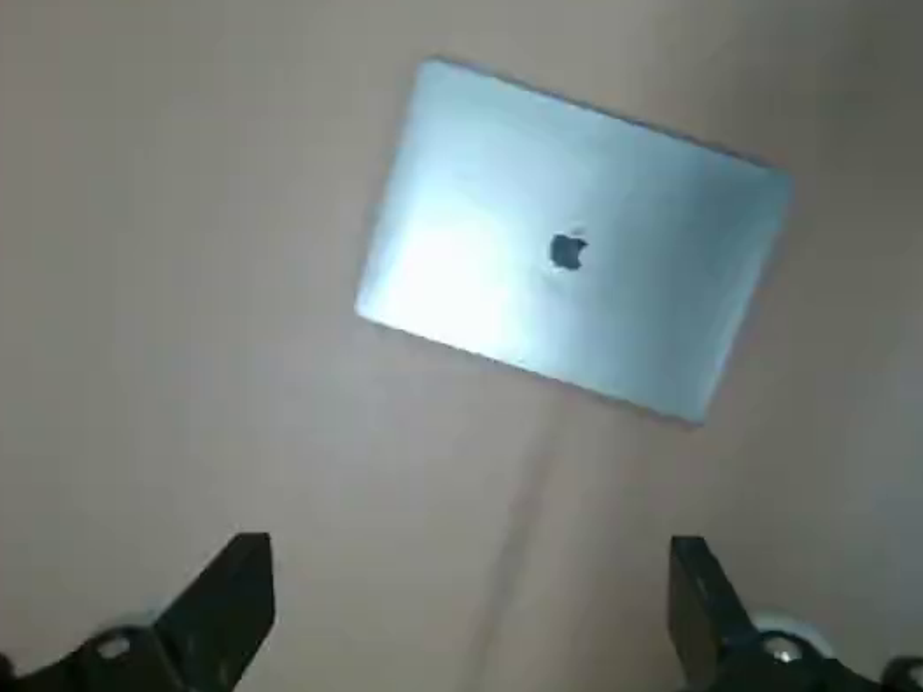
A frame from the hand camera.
How far in front of the tool tip does the laptop located at (573, 260) sit along the tool axis, ignoring sideways offset in centimeters? Answer in a sentence. -> Only counting the approach direction, the laptop located at (573, 260) is forward of the fingertip plane by 40.7 cm.
Is the gripper's aim off the laptop located at (573, 260) by no more than 4 cm? -> no
